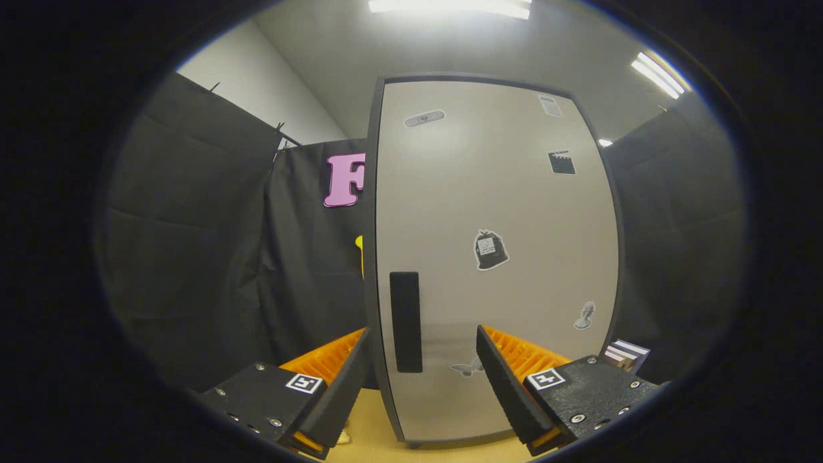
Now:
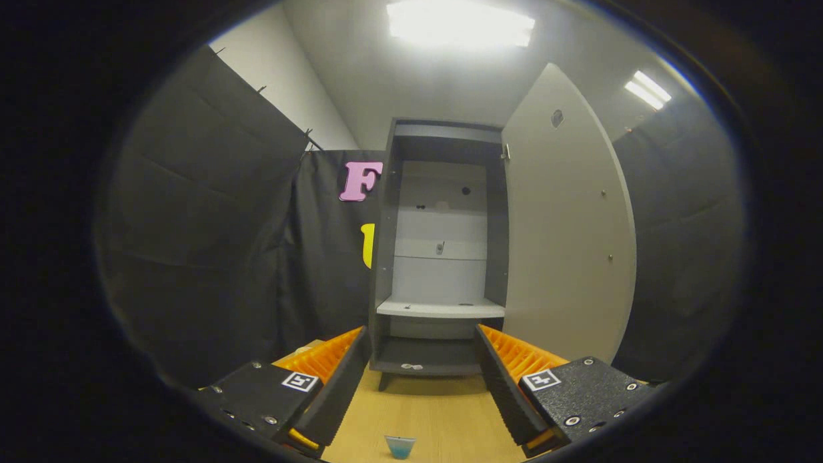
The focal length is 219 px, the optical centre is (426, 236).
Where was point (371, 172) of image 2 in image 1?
[360, 166]
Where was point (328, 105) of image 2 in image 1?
[305, 95]
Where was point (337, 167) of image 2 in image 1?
[317, 165]
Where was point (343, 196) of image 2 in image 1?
[328, 201]
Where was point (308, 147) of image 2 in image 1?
[281, 144]
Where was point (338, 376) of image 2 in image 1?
on the gripper
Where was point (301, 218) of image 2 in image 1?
[277, 231]
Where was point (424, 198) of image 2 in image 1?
hidden
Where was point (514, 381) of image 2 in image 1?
on the gripper
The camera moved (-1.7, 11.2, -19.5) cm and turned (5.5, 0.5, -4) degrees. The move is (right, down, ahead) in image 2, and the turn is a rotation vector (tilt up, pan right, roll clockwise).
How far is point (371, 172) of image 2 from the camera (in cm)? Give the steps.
Match in image 1: (360, 166)
Lens distortion: too large to triangulate
Estimated depth ≈ 126.8 cm
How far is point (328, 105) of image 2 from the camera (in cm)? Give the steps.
Match in image 1: (305, 95)
Lens distortion: too large to triangulate
Estimated depth ≈ 166.1 cm
